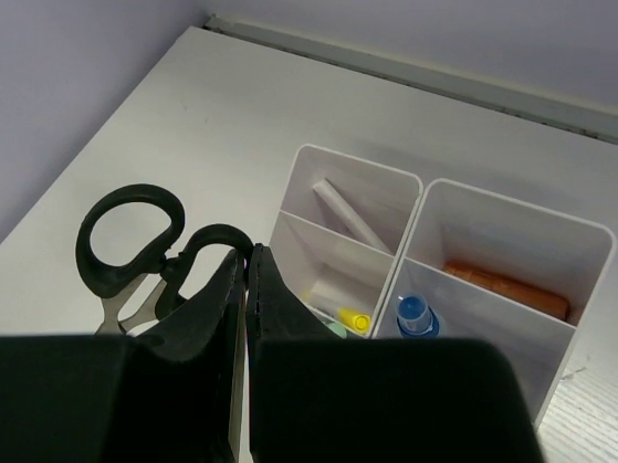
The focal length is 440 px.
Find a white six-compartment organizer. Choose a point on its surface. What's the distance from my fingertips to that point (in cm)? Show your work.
Where the fingertips would meet: at (251, 257), depth ≈ 14.9 cm
White six-compartment organizer: at (346, 222), depth ≈ 34.3 cm
Forward = object depth − fingertip depth = 34.3 − 14.9 = 19.4 cm
Right of the fingertips ≈ 6.8 cm
Down from the fingertips ≈ -0.2 cm
Total distance = √(forward² + right² + down²) = √(19.4² + 6.8² + (-0.2)²) = 20.6 cm
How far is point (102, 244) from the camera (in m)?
0.547
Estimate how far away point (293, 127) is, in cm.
50.8
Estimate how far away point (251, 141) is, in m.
0.525
